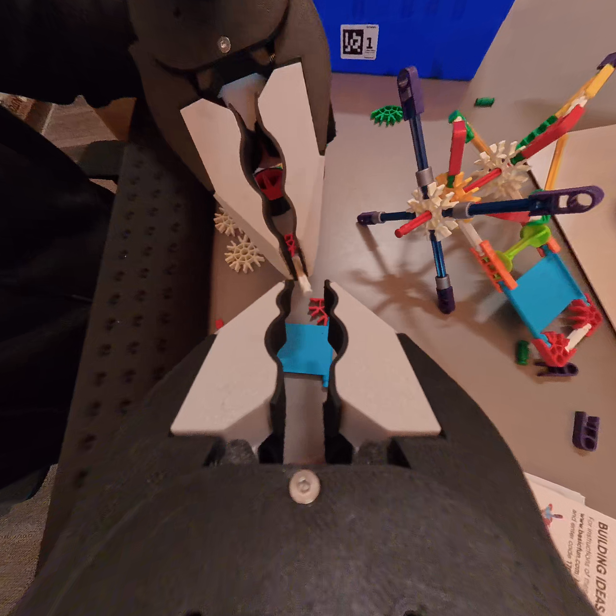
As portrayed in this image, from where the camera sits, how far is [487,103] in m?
0.273

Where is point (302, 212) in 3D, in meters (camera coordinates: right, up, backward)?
(-0.003, 0.052, -0.140)

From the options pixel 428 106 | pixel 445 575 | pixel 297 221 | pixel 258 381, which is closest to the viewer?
pixel 445 575

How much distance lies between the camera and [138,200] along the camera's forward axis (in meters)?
0.251

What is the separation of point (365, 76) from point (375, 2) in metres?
0.065

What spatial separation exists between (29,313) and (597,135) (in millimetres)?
548

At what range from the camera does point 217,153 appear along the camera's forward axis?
133mm

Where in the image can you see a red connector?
(318,310)

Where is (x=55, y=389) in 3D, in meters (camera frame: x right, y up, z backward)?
(-0.233, -0.076, -0.239)

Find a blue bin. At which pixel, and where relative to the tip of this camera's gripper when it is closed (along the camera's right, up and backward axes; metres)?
(416, 20), offset (0.106, 0.266, -0.100)

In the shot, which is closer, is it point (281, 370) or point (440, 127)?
point (281, 370)

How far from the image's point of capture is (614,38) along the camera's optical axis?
29.2 centimetres

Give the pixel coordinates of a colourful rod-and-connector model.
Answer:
(466,200)

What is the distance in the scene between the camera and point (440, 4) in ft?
0.779

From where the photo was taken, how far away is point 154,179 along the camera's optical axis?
25.7cm

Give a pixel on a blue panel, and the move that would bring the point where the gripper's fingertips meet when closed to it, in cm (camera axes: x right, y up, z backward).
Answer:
(305, 350), offset (-0.3, -4.8, -5.0)

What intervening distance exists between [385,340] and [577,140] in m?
0.327

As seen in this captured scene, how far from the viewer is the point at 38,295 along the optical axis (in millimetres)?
234

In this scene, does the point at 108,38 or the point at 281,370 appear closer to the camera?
the point at 281,370

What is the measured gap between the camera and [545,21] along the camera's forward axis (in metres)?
0.312

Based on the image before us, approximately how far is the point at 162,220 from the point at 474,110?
34.1 cm
